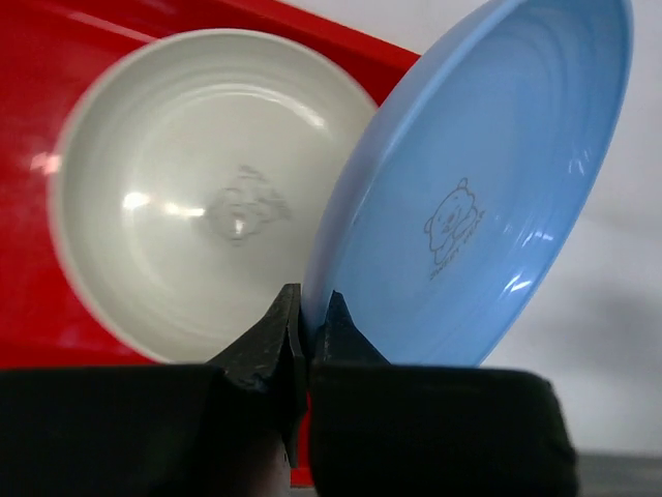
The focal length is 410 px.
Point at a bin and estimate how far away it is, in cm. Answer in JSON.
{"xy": [41, 72], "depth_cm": 26.7}
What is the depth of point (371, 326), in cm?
18.4
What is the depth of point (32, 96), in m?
0.267
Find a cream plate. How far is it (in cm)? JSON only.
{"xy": [198, 186], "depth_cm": 25.2}
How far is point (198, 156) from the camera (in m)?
0.249
